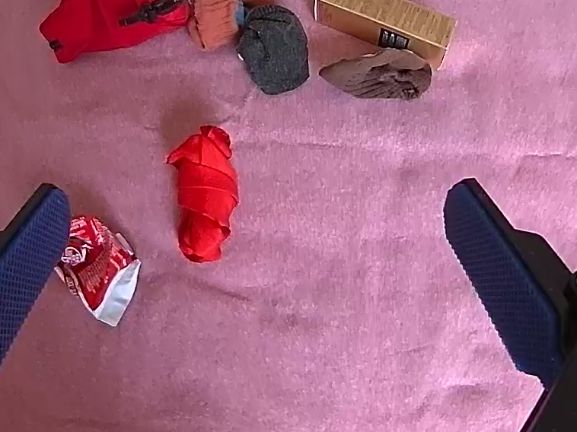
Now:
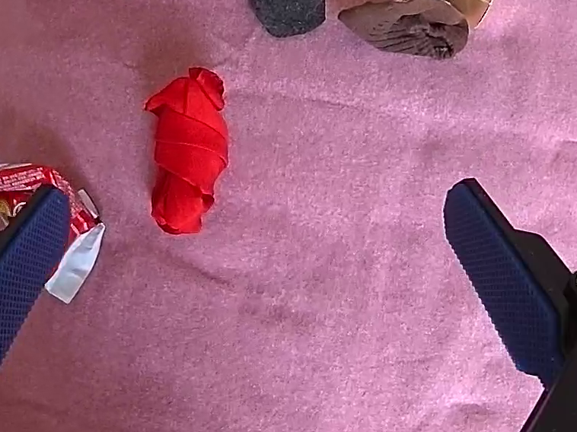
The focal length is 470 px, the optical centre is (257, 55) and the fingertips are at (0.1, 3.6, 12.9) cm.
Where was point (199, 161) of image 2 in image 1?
[215, 200]
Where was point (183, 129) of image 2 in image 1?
[200, 176]
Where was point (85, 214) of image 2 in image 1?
[123, 252]
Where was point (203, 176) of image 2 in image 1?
[220, 212]
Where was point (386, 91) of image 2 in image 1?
[364, 131]
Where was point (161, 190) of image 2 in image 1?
[186, 226]
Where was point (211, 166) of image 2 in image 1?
[225, 203]
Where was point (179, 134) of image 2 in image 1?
[197, 180]
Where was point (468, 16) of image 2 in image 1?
[430, 60]
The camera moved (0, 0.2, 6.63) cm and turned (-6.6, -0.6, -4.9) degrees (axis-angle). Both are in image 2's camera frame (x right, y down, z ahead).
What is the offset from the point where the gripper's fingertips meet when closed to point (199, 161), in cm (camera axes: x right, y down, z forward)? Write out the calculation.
In image 1: (215, 200)
Lens distortion: too large to triangulate
Depth ≈ 25.8 cm
Right of the camera ≈ -3.2 cm
Down from the camera ≈ 6.0 cm
From the fingertips = (right, down, depth) - fingertips = (-3.2, 6.0, 25.8) - (0.1, 3.6, 12.9) = (-3.3, 2.4, 12.9) cm
Between the fingers? no
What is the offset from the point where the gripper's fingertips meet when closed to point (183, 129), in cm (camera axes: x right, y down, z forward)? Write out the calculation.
In image 1: (200, 176)
Lens distortion: too large to triangulate
Depth ≈ 26.4 cm
Right of the camera = (x - centre x) · depth / focal length = (183 - 257) · 26.4 / 470 = -4.2 cm
Down from the camera = (y - centre y) · depth / focal length = (129 - 55) · 26.4 / 470 = 4.2 cm
From the fingertips = (right, down, depth) - fingertips = (-4.2, 4.2, 26.4) - (0.1, 3.6, 12.9) = (-4.3, 0.6, 13.5) cm
Between the fingers? no
